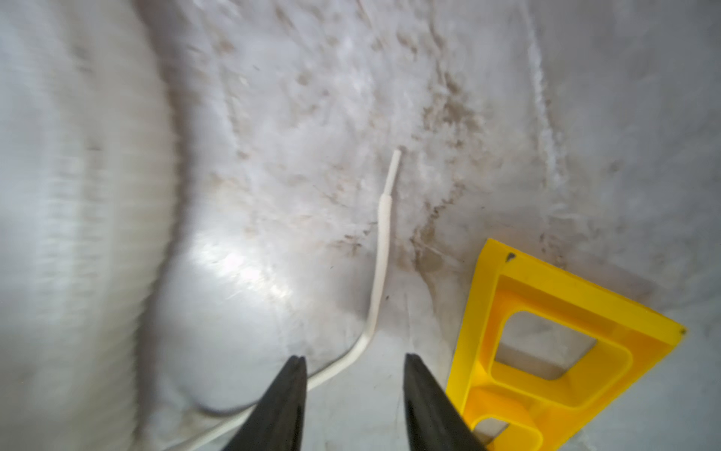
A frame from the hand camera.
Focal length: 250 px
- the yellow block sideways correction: right by 9.9 cm
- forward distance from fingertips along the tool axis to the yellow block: 1.6 cm
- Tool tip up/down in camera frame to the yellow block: down
